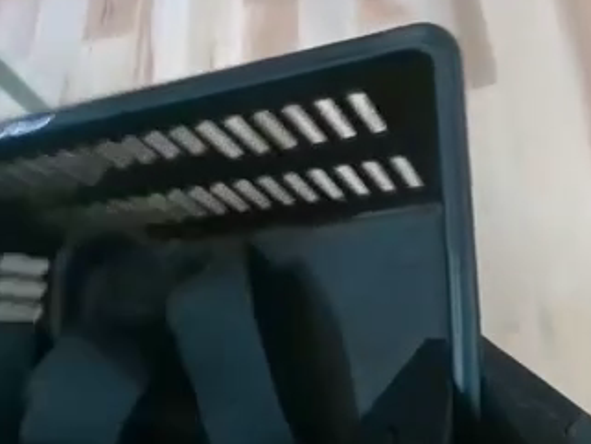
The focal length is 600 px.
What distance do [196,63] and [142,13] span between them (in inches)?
3.10

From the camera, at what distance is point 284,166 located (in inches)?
5.47

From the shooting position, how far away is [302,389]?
0.142 m

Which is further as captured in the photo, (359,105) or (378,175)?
(378,175)

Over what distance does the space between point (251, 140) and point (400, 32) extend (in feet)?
0.138

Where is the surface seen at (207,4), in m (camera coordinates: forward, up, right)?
(0.492, 0.168, -0.065)

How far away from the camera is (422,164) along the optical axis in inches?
5.14

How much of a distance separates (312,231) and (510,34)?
303 millimetres

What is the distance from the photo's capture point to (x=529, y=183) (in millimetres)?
338

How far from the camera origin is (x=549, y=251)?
316 mm

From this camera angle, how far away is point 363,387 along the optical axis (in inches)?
5.41

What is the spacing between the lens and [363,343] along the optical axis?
14.1 centimetres

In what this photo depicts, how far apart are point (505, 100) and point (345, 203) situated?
0.861 ft

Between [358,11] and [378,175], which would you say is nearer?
[378,175]

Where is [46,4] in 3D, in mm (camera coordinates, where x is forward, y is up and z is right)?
(548, 179, -201)

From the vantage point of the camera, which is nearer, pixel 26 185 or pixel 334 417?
pixel 334 417

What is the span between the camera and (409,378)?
0.272ft
